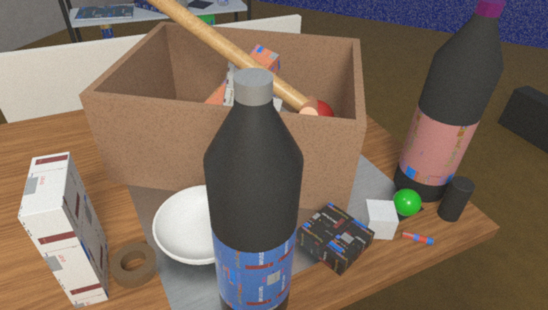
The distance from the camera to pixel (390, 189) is 24.6 inches.
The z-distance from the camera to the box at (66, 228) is 14.4 inches.
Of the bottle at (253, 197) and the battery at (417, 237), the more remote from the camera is the battery.
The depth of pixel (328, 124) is 18.8 inches.
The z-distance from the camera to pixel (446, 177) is 22.4 inches.
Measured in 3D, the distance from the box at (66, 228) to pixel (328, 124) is 12.8 inches.
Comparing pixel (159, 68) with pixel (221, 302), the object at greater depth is pixel (159, 68).
